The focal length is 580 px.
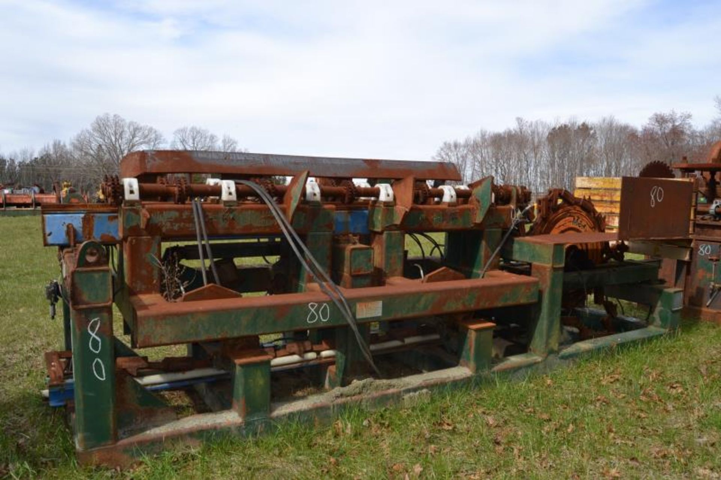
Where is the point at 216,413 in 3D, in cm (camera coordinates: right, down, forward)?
(-81, 97, 326)

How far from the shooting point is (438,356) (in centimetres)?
443

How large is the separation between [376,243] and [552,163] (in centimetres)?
4270

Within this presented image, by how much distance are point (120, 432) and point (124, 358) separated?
81 centimetres

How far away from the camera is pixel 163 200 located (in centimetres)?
357

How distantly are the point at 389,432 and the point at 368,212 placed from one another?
4.96ft

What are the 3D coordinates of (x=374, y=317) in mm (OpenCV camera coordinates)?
(86, 477, 3576)

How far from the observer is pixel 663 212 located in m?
4.94

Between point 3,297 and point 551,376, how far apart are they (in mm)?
6802

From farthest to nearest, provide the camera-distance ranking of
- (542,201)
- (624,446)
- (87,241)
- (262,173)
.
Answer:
(542,201) → (262,173) → (624,446) → (87,241)

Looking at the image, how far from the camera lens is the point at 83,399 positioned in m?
2.81

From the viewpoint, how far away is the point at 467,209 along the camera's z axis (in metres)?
4.41

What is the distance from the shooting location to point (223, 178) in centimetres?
421

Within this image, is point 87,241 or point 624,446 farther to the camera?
point 624,446

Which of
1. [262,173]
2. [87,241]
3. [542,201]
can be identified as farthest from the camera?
[542,201]

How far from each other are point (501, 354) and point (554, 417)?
3.61 feet

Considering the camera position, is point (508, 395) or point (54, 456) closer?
point (54, 456)

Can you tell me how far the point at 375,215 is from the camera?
13.5 ft

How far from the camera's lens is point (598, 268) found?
17.3 ft

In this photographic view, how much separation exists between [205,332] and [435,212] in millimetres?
1918

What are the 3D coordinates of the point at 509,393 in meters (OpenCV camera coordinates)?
(1.03, 1.06, 4.02)

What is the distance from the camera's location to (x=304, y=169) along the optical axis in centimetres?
428

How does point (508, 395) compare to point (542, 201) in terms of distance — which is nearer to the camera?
point (508, 395)
